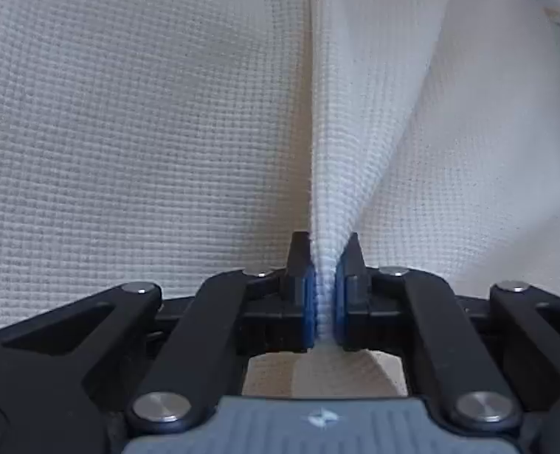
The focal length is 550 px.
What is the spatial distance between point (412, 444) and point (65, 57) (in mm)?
147

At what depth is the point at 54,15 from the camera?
15.3 centimetres

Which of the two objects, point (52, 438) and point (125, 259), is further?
point (125, 259)

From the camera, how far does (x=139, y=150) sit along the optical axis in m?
0.168

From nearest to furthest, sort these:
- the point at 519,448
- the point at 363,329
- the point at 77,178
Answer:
the point at 519,448
the point at 363,329
the point at 77,178

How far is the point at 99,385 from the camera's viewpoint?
0.076 m

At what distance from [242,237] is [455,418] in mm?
121

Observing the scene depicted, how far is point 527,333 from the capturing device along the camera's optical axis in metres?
0.081

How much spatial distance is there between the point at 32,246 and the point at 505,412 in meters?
0.130

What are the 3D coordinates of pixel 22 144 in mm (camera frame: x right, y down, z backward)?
(-75, -21, -146)

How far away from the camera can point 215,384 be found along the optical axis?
7.5 centimetres

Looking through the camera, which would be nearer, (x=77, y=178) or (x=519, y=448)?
(x=519, y=448)

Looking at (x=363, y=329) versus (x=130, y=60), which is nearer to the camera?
(x=363, y=329)

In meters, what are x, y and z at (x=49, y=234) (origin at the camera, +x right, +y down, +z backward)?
(-0.067, 0.005, -0.149)

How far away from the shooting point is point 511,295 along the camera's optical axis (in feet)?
0.313

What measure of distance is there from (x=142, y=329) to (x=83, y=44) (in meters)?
0.106

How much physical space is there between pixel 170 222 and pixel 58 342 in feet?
0.274

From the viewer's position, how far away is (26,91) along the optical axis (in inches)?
5.77

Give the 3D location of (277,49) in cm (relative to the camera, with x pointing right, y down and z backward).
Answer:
(-0.1, -6.4, -19.1)

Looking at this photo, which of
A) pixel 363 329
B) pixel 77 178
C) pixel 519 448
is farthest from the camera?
pixel 77 178

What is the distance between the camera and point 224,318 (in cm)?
9.0

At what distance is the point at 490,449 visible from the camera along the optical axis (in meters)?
0.058

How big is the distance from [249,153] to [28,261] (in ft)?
0.263
